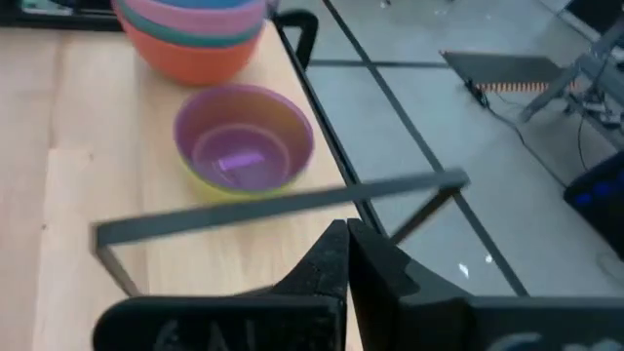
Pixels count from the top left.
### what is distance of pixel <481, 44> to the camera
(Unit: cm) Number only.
283

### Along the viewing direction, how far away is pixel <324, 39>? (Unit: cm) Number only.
221

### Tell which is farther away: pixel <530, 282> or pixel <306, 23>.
pixel <530, 282>

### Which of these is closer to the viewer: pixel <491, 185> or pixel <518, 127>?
pixel <491, 185>

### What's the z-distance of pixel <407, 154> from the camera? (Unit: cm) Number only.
174

